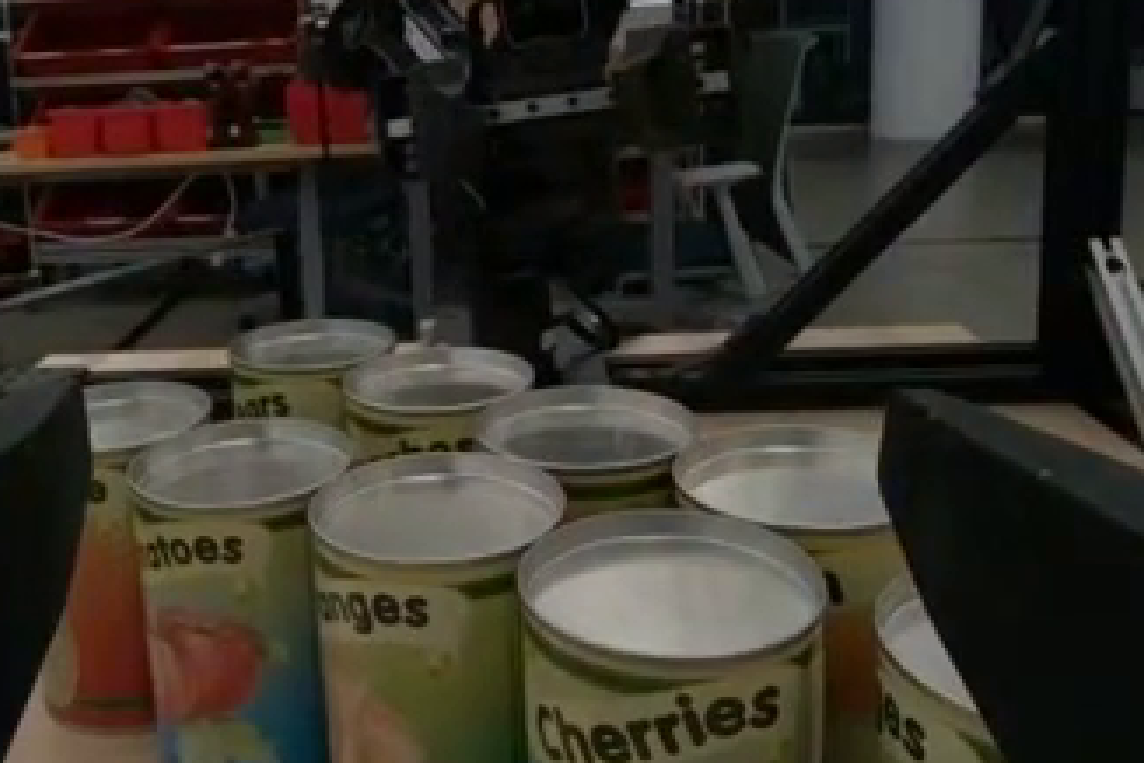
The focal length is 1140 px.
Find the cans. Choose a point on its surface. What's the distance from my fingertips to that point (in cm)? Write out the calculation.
Where the fingertips would meet: at (514, 450), depth ≈ 11.0 cm
Cans: at (662, 659), depth ≈ 22.2 cm
Forward = object depth - fingertip depth = 22.2 - 11.0 = 11.2 cm
Right of the fingertips ≈ 4.0 cm
Down from the fingertips ≈ 6.1 cm
Distance = sqrt(forward^2 + right^2 + down^2) = sqrt(11.2^2 + 4.0^2 + 6.1^2) = 13.4 cm
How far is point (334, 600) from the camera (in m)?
0.282
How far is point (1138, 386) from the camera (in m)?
0.640
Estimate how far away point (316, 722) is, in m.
0.325
